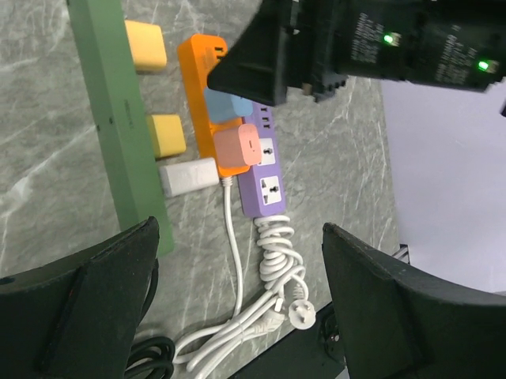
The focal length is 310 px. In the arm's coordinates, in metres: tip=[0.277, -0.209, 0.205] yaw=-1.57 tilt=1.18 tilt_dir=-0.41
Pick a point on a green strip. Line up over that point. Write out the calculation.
Green strip: pixel (97, 21)
Where the gripper would land: (102, 228)
Offset right in the picture ≈ -0.034 m
Offset up in the picture ≈ 0.164 m
Picture right, in the arm's axes = (cos(yaw), sin(yaw)) = (cos(-1.57), sin(-1.57)) = (0.001, -1.000)
Picture up, in the arm's axes = (-sin(yaw), cos(yaw)) = (1.000, 0.001)
Move = offset right × picture right + offset up × picture up = -0.034 × (0.001, -1.000) + 0.164 × (1.000, 0.001) = (0.164, 0.034) m
New position = tip + move = (0.277, -0.209) + (0.164, 0.034) = (0.441, -0.175) m
Distance to move = √(0.164² + 0.034²) = 0.167 m
Already lined up (within 0.02 m)? 0.167 ≥ 0.02, so no
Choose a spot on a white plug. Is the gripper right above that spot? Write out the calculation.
White plug: pixel (301, 311)
Where the gripper would land: (102, 228)
Offset right in the picture ≈ 0.217 m
Offset up in the picture ≈ -0.098 m
Picture right, in the arm's axes = (cos(yaw), sin(yaw)) = (cos(-1.57), sin(-1.57)) = (0.001, -1.000)
Picture up, in the arm's axes = (-sin(yaw), cos(yaw)) = (1.000, 0.001)
Move = offset right × picture right + offset up × picture up = 0.217 × (0.001, -1.000) + (-0.098) × (1.000, 0.001) = (-0.098, -0.217) m
New position = tip + move = (0.277, -0.209) + (-0.098, -0.217) = (0.179, -0.426) m
Distance to move = √((-0.098)² + (-0.217)²) = 0.238 m
Lined up (within 0.02 m)? 0.238 ≥ 0.02, so no
